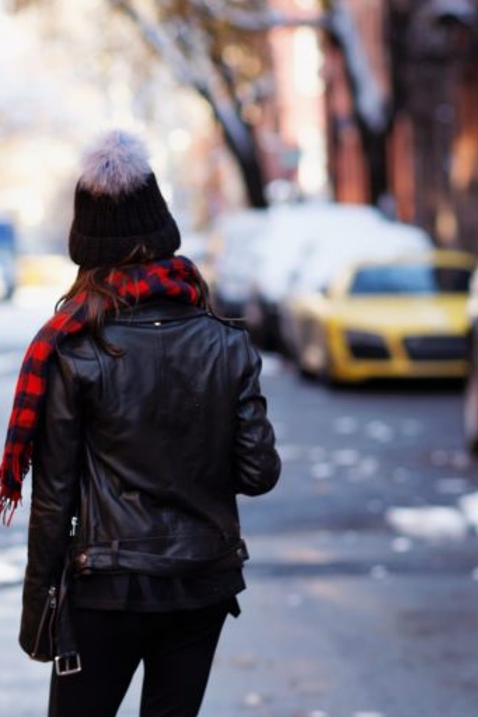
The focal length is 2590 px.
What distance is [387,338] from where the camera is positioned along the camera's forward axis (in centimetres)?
2493

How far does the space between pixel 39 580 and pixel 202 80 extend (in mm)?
49774

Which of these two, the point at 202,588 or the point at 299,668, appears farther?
the point at 299,668

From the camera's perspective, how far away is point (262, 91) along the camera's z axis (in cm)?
5723

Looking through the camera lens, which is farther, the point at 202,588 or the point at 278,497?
the point at 278,497

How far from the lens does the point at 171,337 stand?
5159mm

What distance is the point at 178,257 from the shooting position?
527cm

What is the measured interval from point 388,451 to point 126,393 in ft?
44.3

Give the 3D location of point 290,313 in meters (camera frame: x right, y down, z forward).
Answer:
(0.58, -0.50, 29.03)

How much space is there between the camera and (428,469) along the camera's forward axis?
17033 mm

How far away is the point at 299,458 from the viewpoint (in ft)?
59.6

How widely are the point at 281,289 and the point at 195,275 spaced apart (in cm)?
2743

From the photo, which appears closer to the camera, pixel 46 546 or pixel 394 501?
pixel 46 546

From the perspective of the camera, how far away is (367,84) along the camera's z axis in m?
39.4

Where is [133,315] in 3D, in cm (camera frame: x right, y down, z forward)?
(-21, -9, 516)

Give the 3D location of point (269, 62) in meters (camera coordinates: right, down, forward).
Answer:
(0.61, -5.86, 51.39)

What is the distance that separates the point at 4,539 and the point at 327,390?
11920 millimetres

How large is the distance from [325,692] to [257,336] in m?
25.2

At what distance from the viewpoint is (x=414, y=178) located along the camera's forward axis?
192ft

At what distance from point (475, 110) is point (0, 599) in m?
38.5

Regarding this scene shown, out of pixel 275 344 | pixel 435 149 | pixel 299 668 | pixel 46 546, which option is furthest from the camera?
pixel 435 149

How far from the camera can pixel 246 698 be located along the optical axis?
9020 mm

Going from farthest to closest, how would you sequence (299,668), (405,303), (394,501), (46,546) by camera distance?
(405,303)
(394,501)
(299,668)
(46,546)
